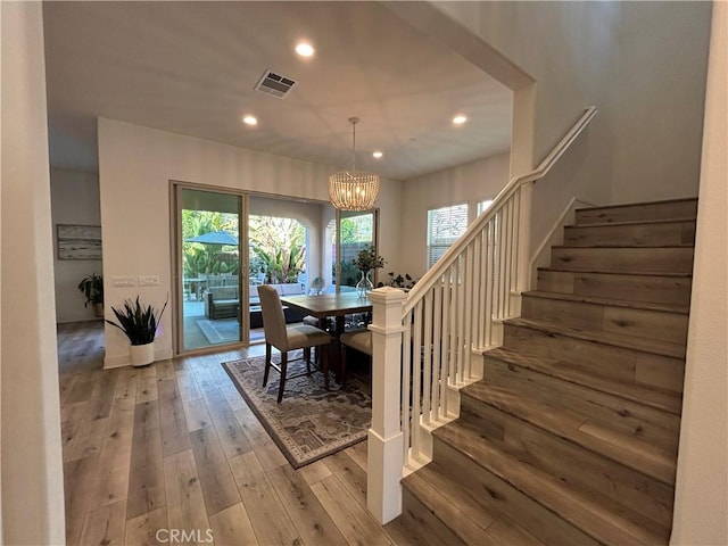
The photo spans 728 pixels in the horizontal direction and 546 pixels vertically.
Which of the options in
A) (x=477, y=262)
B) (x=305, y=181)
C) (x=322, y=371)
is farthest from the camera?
(x=305, y=181)

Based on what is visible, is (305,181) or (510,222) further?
(305,181)

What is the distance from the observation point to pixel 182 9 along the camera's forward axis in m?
1.83

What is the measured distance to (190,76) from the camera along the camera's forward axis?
2500 mm

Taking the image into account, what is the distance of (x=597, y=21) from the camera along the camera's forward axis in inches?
104

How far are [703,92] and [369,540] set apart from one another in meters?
4.24

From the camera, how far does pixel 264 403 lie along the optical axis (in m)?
2.66

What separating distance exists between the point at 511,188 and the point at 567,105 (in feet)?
3.35

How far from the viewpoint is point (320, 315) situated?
2797 millimetres

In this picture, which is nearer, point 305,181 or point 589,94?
point 589,94

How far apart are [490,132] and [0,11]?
393 centimetres

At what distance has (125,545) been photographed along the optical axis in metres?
1.38

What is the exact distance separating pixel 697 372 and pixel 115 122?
4795mm

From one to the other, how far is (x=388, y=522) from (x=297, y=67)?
3017mm

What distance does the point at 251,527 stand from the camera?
1483mm

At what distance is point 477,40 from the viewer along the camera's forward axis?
1705 millimetres

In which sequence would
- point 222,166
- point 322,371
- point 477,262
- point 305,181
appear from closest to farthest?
1. point 477,262
2. point 322,371
3. point 222,166
4. point 305,181

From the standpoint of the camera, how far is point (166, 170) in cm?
369

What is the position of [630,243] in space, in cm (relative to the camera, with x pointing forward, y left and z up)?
(214, -187, 20)

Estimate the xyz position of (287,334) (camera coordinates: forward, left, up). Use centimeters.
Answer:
(278, 70, -56)

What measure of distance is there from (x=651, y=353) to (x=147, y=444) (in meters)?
2.98

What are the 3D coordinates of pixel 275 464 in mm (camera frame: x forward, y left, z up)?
(1911, 550, -1197)

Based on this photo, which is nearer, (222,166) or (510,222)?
(510,222)
